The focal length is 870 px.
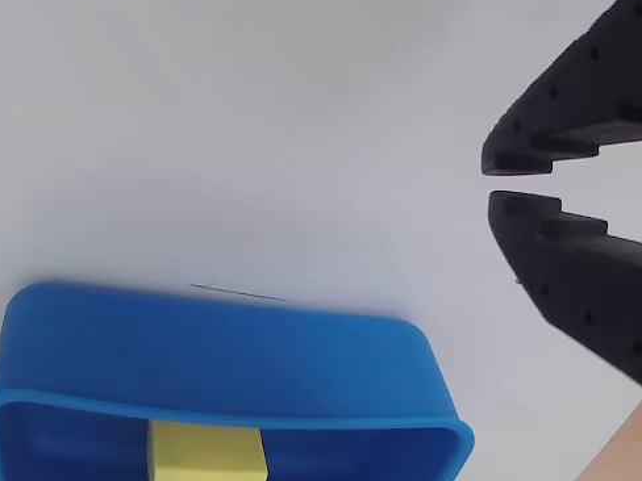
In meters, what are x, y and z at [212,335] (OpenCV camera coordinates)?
(-0.035, 0.031, 0.281)

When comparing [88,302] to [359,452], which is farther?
[359,452]

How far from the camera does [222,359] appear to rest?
0.894 ft

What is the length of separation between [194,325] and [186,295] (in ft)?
0.064

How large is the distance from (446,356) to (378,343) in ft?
0.181

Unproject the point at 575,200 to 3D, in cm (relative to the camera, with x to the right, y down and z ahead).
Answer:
(8.9, -1.4, 29.6)

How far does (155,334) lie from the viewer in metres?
0.273

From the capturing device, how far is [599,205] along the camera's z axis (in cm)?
29.9

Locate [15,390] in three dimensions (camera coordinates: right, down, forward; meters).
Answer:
(-0.085, 0.042, 0.238)

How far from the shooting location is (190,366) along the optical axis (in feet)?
0.869

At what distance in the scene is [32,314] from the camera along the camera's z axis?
268 mm

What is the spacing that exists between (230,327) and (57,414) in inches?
3.70

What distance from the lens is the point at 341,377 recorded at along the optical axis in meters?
0.280

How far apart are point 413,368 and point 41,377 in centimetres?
12.3

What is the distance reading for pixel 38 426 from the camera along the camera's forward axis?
1.098 feet

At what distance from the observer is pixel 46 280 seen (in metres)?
0.285

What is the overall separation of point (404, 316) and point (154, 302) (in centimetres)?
9.5

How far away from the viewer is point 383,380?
284 millimetres

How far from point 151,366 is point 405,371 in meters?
0.087
